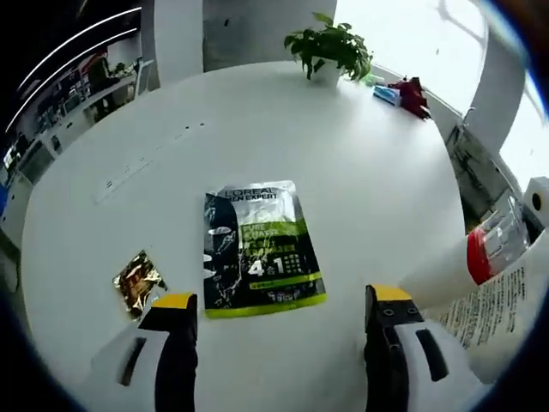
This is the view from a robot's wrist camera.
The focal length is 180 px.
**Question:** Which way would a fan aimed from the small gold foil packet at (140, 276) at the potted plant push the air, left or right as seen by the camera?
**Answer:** Right.

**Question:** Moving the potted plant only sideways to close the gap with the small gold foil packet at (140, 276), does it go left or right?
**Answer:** Left.

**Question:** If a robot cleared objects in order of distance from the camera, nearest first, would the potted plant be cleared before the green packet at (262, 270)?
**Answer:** No.

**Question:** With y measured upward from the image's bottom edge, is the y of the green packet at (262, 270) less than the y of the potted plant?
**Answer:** Yes.

